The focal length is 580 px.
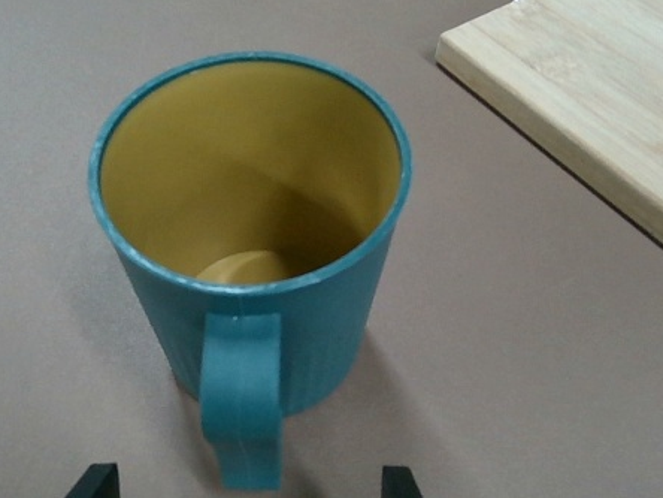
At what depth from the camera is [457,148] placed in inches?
11.57

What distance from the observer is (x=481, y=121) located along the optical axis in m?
0.307

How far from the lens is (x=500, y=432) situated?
0.210 m

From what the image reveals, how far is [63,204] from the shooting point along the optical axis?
25.8 cm

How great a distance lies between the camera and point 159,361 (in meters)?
0.217

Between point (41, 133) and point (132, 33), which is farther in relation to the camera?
point (132, 33)

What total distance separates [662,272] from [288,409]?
0.565ft

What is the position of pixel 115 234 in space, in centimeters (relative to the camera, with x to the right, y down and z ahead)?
(-5.0, -0.3, 13.1)

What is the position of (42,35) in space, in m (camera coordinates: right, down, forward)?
(-0.168, -0.124, 0.331)

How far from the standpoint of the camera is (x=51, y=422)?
19.9cm

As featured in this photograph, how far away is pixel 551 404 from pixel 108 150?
177 millimetres

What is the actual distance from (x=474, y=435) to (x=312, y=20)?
10.06 inches

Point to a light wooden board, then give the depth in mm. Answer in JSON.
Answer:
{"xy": [611, 103], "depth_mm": 295}

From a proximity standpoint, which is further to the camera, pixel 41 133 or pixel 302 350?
pixel 41 133

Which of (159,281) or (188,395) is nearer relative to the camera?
(159,281)

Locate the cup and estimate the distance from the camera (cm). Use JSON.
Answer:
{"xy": [251, 231], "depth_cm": 23.6}

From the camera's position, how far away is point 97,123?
291mm

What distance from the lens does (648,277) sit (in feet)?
0.836

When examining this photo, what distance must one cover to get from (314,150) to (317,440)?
10.1 centimetres
